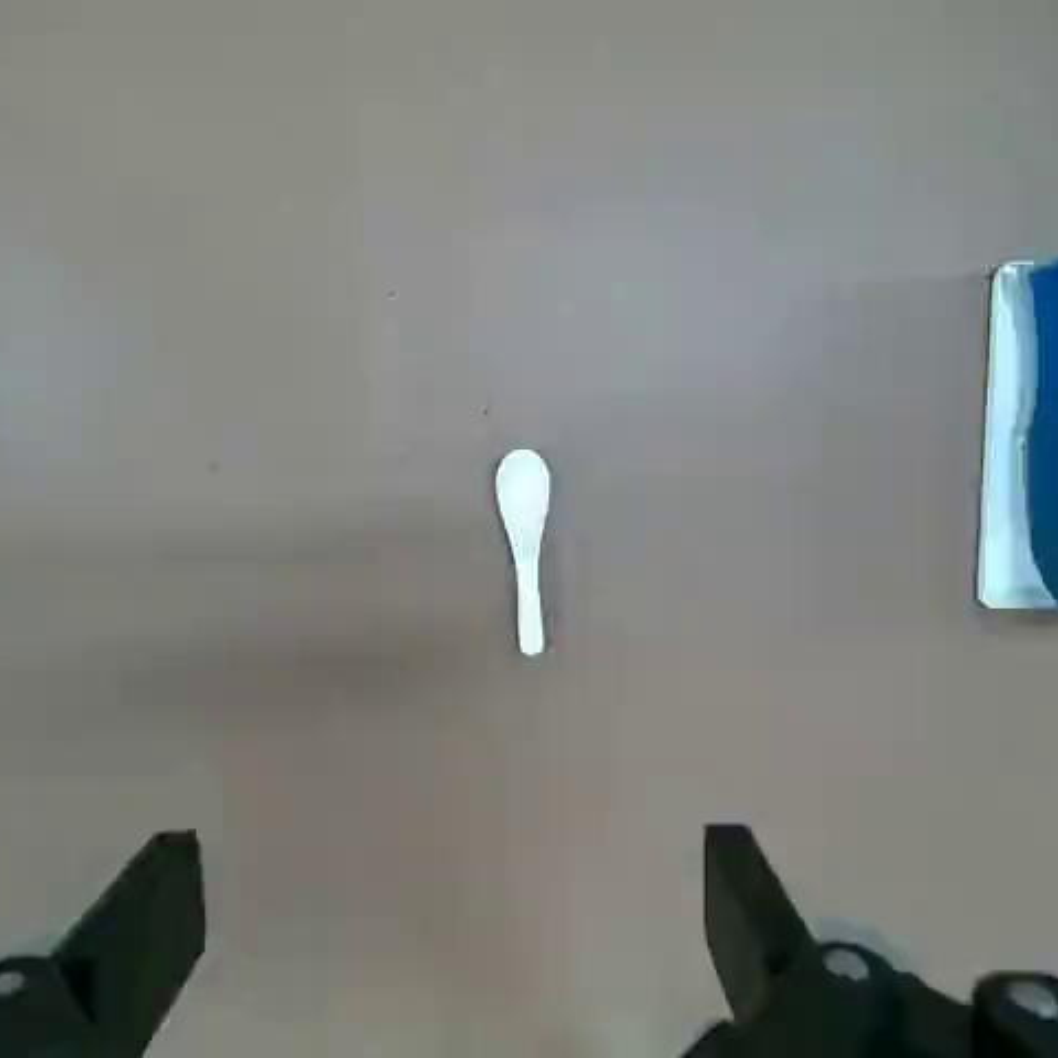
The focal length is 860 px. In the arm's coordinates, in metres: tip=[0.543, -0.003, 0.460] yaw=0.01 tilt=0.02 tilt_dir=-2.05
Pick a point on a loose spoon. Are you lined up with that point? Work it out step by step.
Loose spoon: at (525, 549)
Where the gripper would land: (504, 525)
Gap right in the image: about 0.015 m
Gap up in the image: about -0.017 m
Image right, in the arm's axes = (cos(yaw), sin(yaw)) = (cos(0.01), sin(0.01)) = (1.000, 0.010)
Image up, in the arm's axes = (-sin(yaw), cos(yaw)) = (-0.010, 1.000)
Move = gap right * image right + gap up * image up = 0.015 * (1.000, 0.010) + (-0.017) * (-0.010, 1.000) = (0.015, -0.017) m
Target = tip + move = (0.543, -0.003) + (0.015, -0.017) = (0.558, -0.020) m
Length of the move = sqrt(0.015^2 + (-0.017)^2) = 0.023 m
Lined up (within 0.02 m)? 0.023 >= 0.02, so no
